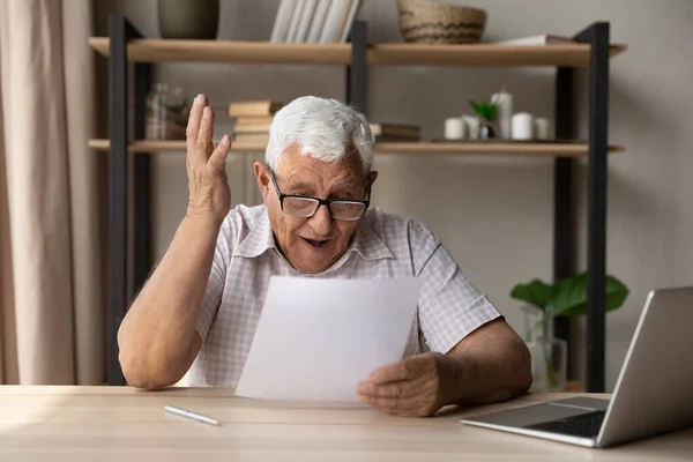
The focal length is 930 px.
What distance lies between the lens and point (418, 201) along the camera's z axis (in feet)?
10.3

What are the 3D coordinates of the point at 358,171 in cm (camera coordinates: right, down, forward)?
(2, -11, 173)

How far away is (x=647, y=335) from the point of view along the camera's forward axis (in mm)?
1069

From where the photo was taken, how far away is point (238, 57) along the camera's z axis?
2.91 metres

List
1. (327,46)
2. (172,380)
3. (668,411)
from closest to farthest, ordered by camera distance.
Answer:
(668,411)
(172,380)
(327,46)

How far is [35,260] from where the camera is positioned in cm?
270

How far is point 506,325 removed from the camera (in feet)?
5.52

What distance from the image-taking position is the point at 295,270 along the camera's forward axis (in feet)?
6.00

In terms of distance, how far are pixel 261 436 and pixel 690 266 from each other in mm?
2385

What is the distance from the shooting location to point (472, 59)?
2.92m

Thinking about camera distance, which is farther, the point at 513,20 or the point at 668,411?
the point at 513,20

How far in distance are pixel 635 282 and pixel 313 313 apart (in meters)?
2.14

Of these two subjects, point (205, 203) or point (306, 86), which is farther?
point (306, 86)

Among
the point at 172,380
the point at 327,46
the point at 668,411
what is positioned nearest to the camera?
the point at 668,411

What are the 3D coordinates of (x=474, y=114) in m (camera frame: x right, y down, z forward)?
(0.43, -0.39, 3.11)

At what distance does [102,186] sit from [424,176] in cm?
107

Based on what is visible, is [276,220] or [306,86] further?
[306,86]

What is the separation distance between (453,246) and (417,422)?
190 centimetres

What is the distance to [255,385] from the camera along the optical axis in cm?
138

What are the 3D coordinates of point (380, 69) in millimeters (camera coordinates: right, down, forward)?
(114, -538, 3117)

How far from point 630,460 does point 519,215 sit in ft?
6.91

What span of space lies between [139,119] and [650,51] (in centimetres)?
172

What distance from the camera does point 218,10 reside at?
284 cm
